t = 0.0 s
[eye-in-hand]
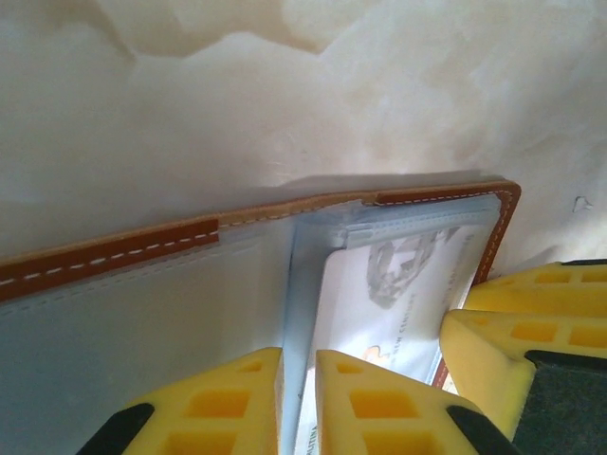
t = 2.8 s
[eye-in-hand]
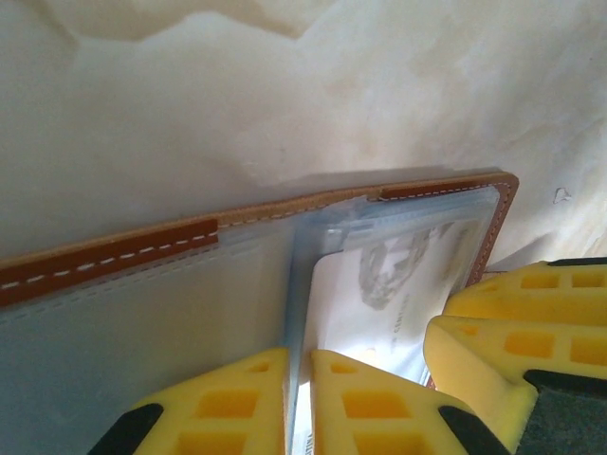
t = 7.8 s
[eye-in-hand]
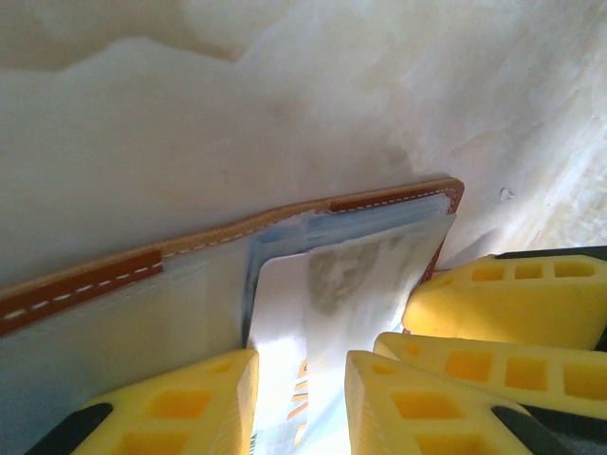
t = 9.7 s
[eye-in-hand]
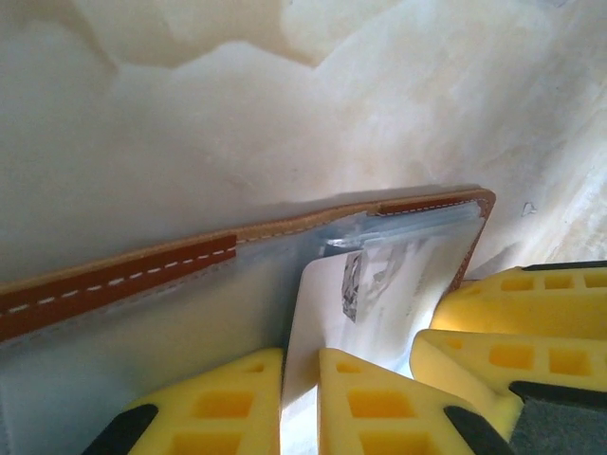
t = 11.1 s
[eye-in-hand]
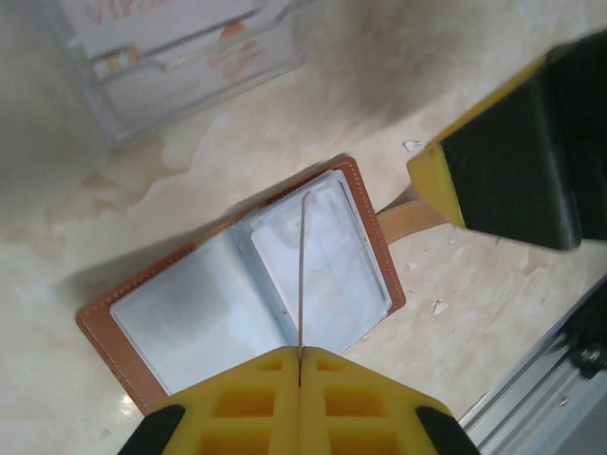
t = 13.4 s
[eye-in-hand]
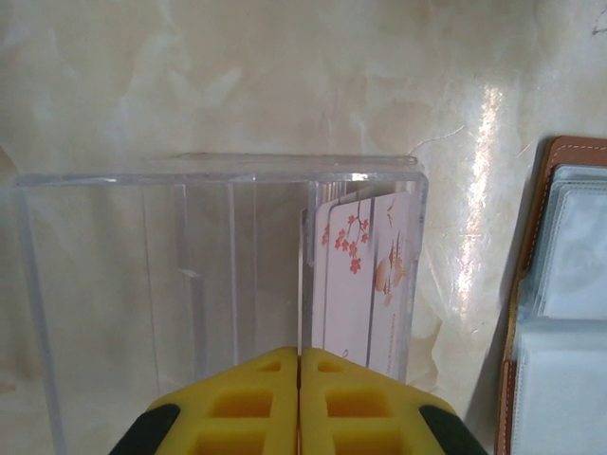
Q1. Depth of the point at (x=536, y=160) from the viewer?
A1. roughly 6.0 in

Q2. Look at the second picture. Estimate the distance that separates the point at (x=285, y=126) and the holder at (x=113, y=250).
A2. roughly 1.5 in

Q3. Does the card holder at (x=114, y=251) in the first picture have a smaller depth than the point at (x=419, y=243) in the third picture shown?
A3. yes

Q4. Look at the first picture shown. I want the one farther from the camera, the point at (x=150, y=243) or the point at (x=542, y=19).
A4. the point at (x=542, y=19)

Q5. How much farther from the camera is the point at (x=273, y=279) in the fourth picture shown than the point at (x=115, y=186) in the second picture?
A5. 0.9 in

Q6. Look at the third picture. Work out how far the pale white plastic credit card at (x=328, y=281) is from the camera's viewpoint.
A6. roughly 3.9 in

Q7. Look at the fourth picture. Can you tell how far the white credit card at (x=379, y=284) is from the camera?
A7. roughly 4.0 in

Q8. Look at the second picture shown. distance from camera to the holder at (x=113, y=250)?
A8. roughly 2.4 in

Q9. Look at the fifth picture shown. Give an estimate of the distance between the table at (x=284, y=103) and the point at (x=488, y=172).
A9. roughly 4.2 in

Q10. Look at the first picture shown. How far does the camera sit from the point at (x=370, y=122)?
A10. roughly 3.4 in

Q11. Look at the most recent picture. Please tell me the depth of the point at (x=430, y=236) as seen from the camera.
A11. roughly 6.2 in

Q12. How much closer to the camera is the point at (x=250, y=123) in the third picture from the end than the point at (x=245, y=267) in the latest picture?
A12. 3.4 in

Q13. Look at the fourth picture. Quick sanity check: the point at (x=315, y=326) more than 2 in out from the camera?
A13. yes

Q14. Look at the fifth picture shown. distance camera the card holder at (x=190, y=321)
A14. roughly 6.9 in

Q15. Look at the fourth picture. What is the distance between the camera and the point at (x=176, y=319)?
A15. roughly 2.9 in

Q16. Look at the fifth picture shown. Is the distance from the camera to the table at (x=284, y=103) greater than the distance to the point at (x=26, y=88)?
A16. yes

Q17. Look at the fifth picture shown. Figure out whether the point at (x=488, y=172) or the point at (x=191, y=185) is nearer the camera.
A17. the point at (x=488, y=172)

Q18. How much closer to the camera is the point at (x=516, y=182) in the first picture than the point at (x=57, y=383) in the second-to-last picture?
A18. 1.7 in

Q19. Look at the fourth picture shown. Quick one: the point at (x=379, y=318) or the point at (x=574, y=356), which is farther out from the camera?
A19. the point at (x=379, y=318)

